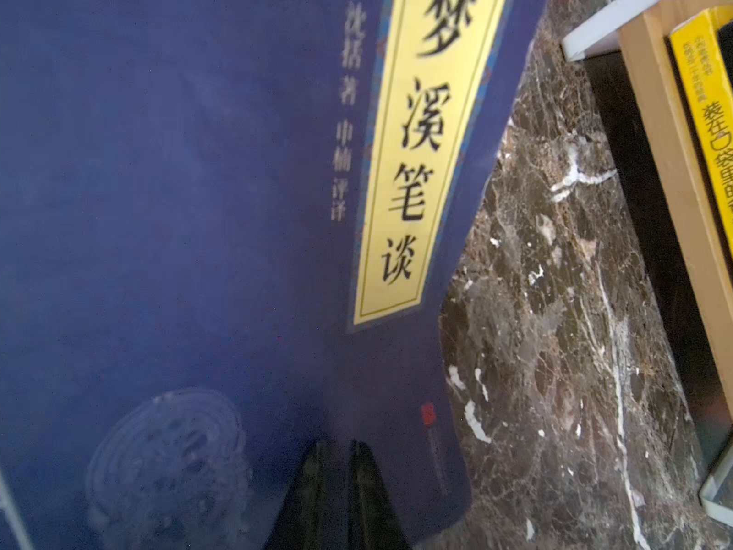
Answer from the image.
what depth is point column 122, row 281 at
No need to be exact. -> About 6 centimetres
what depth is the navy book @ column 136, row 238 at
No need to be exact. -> About 5 centimetres
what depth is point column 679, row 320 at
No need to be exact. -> About 23 centimetres
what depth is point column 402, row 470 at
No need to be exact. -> About 11 centimetres
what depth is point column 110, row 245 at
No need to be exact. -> About 5 centimetres
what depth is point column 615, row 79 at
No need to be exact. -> About 22 centimetres
